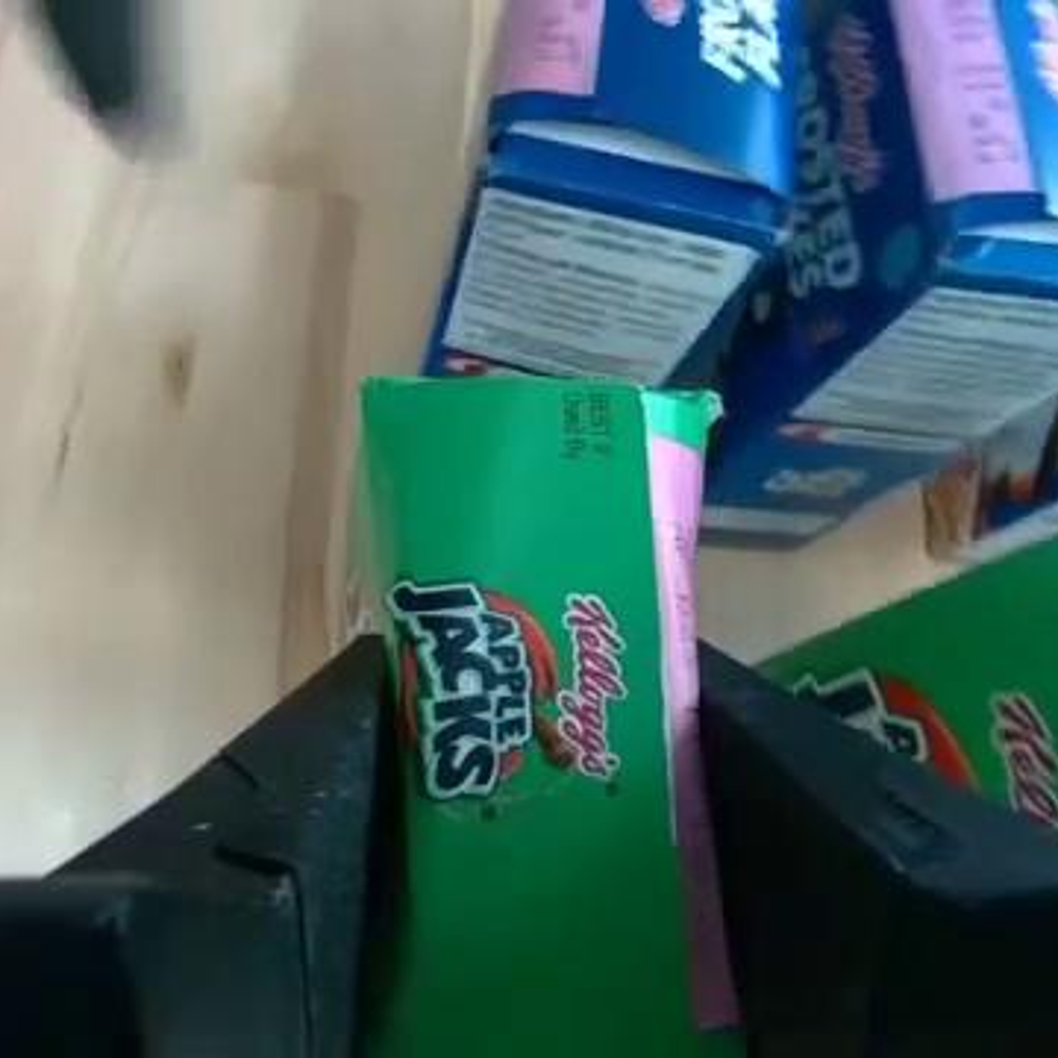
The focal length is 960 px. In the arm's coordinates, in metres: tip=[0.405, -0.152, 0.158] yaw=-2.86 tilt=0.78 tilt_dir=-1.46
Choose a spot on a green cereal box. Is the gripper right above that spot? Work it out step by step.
Green cereal box: pixel (539, 692)
Spot straight below the gripper: (553, 686)
Offset right in the picture ~ -0.007 m
Offset up in the picture ~ -0.006 m
Picture right, in the arm's axes = (cos(yaw), sin(yaw)) = (cos(-2.86), sin(-2.86)) = (-0.961, -0.278)
Picture up, in the arm's axes = (-sin(yaw), cos(yaw)) = (0.278, -0.961)
Move = offset right * picture right + offset up * picture up = -0.007 * (-0.961, -0.278) + (-0.006) * (0.278, -0.961) = (0.005, 0.008) m
Goal = tip + move = (0.405, -0.152) + (0.005, 0.008) = (0.410, -0.144) m
Length of the move = sqrt(0.005**2 + 0.008**2) = 0.009 m
Lined up (within 0.02 m)? 0.009 < 0.02, so yes
